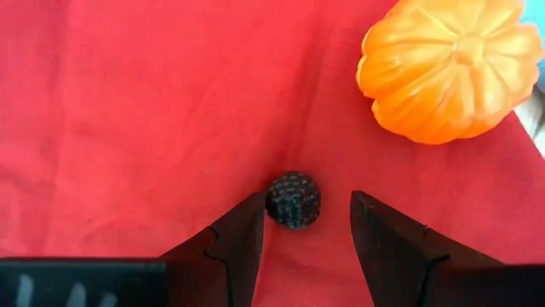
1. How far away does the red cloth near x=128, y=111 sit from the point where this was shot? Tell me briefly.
I'd estimate 120 millimeters.
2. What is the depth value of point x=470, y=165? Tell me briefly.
Its depth is about 104 millimeters.
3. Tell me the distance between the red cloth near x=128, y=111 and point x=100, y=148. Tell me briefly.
22 millimeters
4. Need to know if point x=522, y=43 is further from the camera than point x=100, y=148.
no
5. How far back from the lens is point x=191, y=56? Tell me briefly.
Roughly 116 millimeters from the viewpoint.
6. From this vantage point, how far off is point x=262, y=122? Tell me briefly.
Estimated at 113 millimeters.
